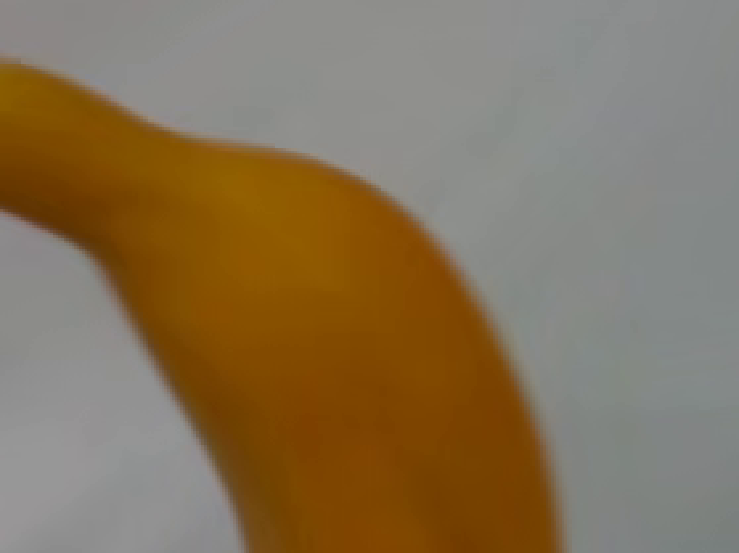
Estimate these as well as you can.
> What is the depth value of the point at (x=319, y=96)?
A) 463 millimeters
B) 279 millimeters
A
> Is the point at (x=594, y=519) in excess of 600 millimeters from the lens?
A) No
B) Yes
A
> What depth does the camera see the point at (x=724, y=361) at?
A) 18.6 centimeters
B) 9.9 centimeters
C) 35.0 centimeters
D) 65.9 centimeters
C
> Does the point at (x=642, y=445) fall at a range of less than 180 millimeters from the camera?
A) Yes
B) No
B
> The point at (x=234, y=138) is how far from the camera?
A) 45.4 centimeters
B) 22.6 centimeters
A
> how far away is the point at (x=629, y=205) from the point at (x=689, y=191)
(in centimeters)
1.5 centimeters
